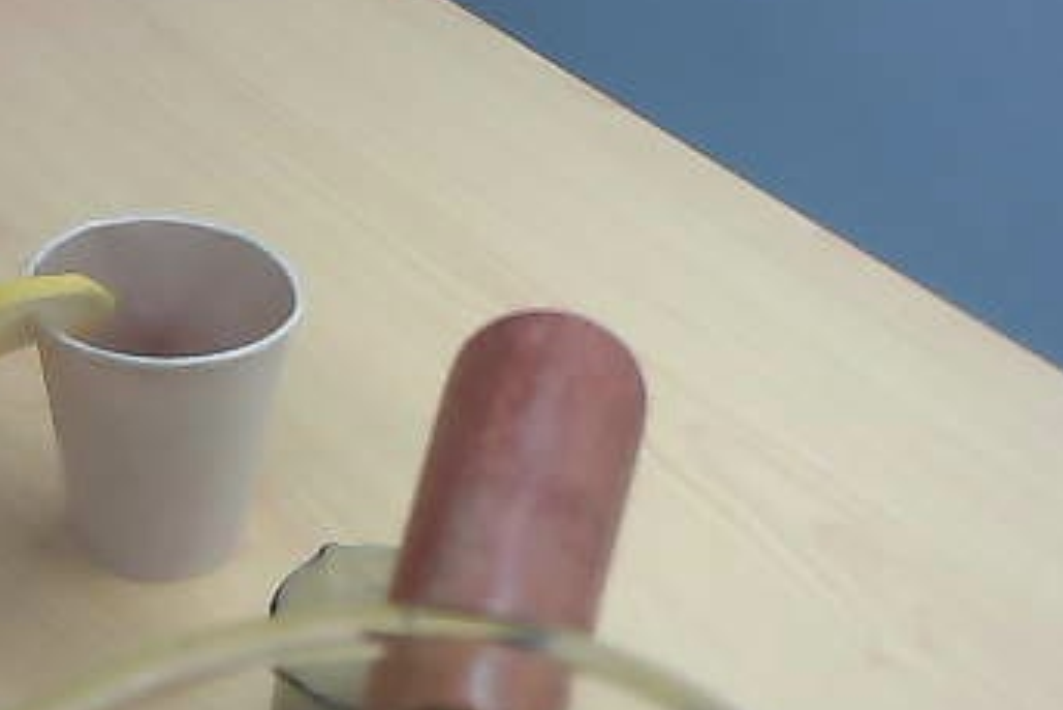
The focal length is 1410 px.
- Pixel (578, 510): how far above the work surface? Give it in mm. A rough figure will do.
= 258
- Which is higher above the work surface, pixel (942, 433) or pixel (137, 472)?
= pixel (137, 472)
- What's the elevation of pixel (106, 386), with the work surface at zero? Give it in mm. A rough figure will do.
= 83
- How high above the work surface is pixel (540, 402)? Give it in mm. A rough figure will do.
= 261
